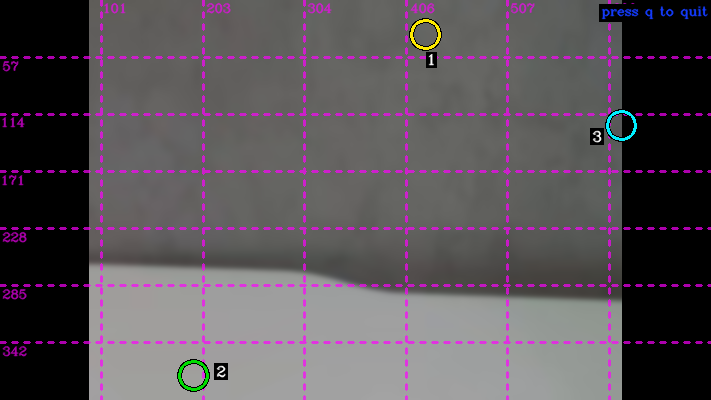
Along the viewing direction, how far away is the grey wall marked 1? 20.5 inches
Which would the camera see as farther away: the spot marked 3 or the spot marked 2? the spot marked 3
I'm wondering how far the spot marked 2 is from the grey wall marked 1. 8.9 inches
